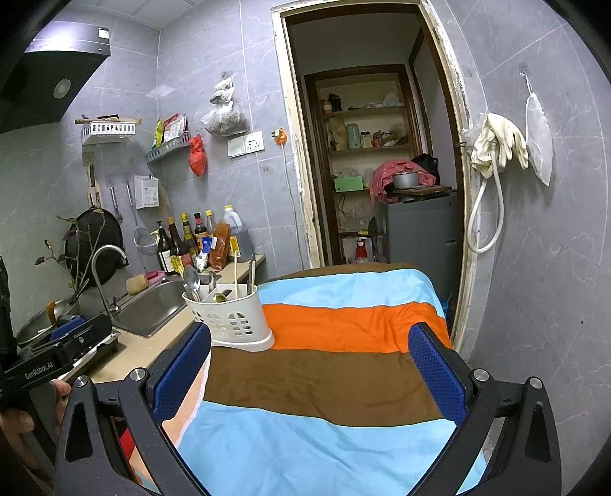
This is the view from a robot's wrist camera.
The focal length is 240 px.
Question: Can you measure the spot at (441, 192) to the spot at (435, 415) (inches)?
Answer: 51 inches

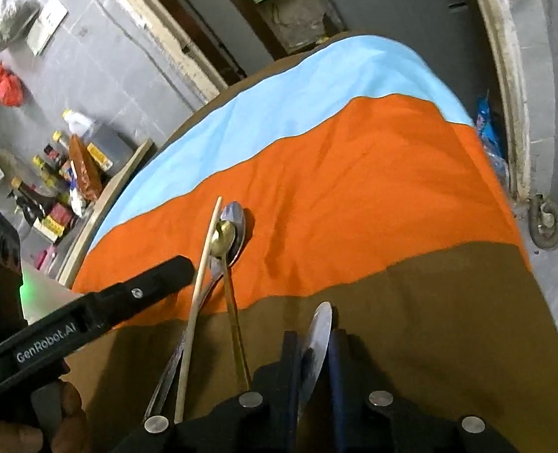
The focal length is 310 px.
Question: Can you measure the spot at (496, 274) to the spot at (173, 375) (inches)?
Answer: 7 inches

